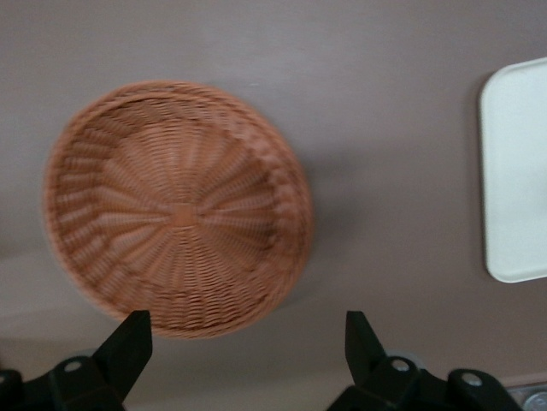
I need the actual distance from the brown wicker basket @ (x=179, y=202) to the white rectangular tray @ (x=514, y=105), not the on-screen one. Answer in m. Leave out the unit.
0.401
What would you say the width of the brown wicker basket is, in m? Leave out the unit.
0.288
